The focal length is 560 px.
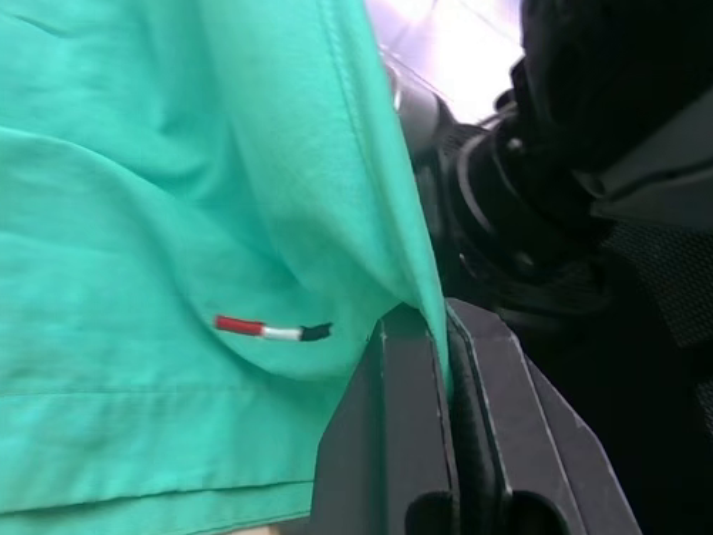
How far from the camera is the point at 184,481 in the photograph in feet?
0.42

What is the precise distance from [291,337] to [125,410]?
0.04 metres

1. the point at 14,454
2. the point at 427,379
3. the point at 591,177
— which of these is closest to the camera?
the point at 427,379

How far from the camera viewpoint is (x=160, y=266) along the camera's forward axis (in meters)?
0.14

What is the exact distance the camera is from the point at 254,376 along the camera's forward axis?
138 mm

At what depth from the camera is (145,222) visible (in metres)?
0.14

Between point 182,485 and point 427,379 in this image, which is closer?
point 427,379

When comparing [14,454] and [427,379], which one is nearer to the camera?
[427,379]

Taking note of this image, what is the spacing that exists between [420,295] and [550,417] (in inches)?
0.91

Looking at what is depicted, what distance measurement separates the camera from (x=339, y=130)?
0.08 meters

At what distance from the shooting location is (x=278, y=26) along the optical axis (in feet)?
0.29

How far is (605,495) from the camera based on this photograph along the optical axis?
0.06m

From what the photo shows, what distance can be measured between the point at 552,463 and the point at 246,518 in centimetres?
9.4

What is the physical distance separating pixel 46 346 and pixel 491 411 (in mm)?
100

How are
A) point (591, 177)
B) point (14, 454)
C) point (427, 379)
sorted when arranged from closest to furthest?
1. point (427, 379)
2. point (14, 454)
3. point (591, 177)

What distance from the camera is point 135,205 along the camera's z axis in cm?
14.0

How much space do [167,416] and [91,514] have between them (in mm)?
25

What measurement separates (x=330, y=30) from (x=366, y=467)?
0.06 m

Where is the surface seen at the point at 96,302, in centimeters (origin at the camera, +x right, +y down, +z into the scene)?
(-6.0, 0.8, 13.0)

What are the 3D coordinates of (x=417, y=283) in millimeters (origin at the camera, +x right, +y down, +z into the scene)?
(8, 2, 78)

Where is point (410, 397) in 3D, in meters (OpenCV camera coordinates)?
(0.006, 0.015, 0.066)

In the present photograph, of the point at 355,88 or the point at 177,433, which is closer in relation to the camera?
the point at 355,88

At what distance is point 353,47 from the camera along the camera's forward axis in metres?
0.08
